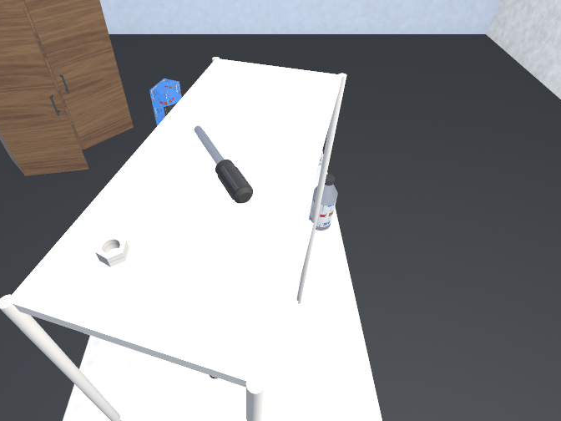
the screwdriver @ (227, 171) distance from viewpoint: 30 centimetres
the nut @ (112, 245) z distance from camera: 25 centimetres
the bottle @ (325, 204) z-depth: 96 centimetres
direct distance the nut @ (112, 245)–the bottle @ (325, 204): 74 centimetres
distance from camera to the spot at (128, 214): 28 centimetres
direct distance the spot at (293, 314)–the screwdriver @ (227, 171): 60 centimetres
